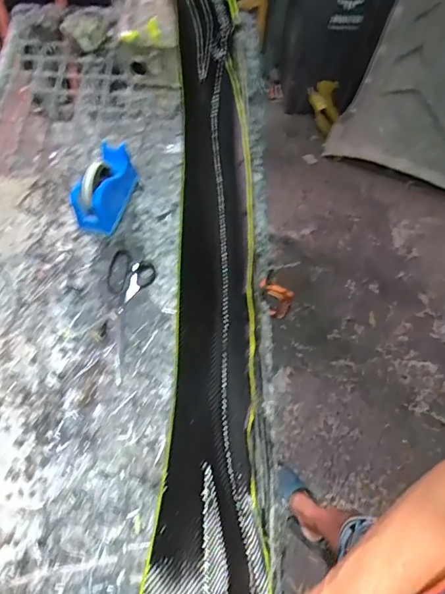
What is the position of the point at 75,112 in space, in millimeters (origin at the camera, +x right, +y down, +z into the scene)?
(-338, -422, 1056)

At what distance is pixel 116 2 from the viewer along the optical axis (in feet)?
3.617

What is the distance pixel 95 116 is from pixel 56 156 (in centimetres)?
16.1

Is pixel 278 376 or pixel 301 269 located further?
pixel 301 269

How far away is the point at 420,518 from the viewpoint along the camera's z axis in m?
0.371

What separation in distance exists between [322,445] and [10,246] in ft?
3.494

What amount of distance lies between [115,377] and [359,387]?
1050mm

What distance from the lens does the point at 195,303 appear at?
756mm

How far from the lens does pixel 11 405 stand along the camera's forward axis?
2.307 ft

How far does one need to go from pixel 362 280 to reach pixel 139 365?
1221 mm

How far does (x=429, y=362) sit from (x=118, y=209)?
4.015 ft

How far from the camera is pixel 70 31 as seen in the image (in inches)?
43.49

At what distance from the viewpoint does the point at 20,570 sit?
1.949 ft

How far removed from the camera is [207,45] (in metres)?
1.020

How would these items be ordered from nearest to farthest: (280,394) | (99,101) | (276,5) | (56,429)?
(56,429) < (99,101) < (280,394) < (276,5)

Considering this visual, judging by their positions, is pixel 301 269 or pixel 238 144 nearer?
pixel 238 144

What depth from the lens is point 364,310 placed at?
66.58 inches

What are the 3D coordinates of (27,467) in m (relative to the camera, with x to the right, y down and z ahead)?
(-0.280, 0.245, 0.660)

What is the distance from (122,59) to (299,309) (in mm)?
1003

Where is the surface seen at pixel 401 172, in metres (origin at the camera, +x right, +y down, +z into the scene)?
(0.786, -0.544, 2.017)

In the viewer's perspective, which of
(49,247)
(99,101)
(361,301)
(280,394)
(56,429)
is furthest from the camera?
(361,301)

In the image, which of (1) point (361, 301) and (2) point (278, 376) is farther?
(1) point (361, 301)

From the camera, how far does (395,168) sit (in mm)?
2008
